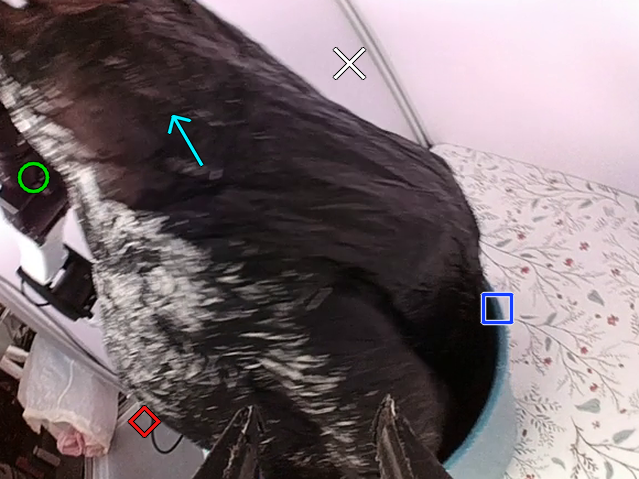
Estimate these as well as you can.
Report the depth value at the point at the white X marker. 0.81m
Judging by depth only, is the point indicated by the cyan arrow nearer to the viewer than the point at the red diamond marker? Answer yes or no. yes
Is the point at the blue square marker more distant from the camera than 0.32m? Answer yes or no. no
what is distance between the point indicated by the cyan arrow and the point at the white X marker 0.77m
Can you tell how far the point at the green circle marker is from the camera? 0.27m
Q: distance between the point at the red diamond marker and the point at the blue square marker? 0.88m
